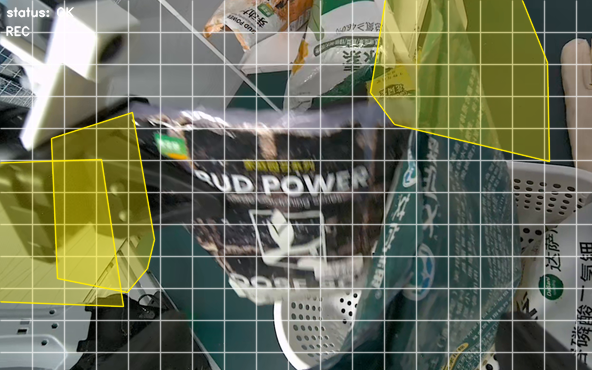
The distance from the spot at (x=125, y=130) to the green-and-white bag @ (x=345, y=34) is 0.24 m.
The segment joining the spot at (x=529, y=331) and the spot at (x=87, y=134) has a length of 0.23 m.
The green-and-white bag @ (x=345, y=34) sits 0.34 m from the camera.
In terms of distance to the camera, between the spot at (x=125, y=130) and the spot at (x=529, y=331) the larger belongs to the spot at (x=125, y=130).
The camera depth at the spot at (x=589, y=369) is 0.07 m.
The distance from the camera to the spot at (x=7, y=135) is 0.21 m.
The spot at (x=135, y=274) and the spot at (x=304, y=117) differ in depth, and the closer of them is the spot at (x=304, y=117).
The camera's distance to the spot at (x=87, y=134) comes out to 0.21 m.
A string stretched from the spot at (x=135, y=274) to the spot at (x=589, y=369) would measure 0.79 m.
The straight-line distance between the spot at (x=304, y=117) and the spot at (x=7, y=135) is 0.18 m.
